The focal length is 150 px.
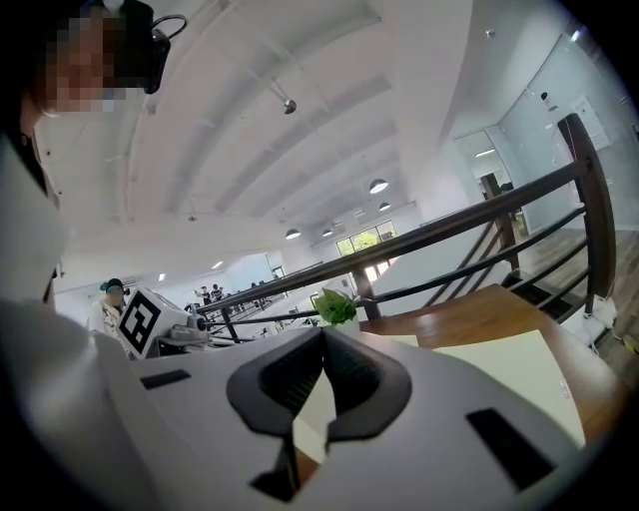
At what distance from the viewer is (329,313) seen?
0.490 m

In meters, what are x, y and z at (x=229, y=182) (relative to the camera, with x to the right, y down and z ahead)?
(-2.242, -1.724, 3.076)

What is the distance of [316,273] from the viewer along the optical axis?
733mm

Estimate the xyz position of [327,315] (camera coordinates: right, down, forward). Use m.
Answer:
(0.017, 0.210, 0.491)

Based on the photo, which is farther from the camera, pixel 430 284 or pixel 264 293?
pixel 264 293

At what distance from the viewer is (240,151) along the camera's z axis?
2.431 m

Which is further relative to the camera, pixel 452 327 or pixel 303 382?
pixel 452 327

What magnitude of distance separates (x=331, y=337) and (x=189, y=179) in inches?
154.05

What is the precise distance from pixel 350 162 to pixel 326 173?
0.740 metres

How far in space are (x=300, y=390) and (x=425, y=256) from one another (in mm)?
2204

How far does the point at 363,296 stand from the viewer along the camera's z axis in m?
0.662

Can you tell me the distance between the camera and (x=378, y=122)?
268.8cm

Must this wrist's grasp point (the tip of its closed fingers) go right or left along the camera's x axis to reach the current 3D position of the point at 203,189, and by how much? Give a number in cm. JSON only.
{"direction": "left", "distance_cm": 275.9}

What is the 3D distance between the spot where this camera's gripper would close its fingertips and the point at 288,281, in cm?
74.5

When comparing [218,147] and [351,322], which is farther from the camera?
[218,147]

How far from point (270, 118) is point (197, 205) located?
2772mm

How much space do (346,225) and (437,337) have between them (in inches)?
238.52

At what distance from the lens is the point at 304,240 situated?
6.147m

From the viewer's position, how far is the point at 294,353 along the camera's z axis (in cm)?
7.3

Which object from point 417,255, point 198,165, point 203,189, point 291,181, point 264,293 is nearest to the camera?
point 264,293

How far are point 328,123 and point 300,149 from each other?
850mm

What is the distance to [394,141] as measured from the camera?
3.301 meters

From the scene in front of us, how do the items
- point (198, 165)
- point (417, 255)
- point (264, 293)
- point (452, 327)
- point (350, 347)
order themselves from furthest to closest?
1. point (198, 165)
2. point (417, 255)
3. point (264, 293)
4. point (452, 327)
5. point (350, 347)

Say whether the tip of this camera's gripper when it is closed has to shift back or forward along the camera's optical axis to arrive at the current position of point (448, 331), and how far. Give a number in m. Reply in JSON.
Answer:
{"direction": "forward", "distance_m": 0.207}

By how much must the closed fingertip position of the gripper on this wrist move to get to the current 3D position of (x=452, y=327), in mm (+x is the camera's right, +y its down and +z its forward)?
(366, 151, 211)

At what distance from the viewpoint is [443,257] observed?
5.487 feet

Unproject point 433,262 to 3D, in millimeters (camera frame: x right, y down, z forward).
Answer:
(1460, 116, 1736)
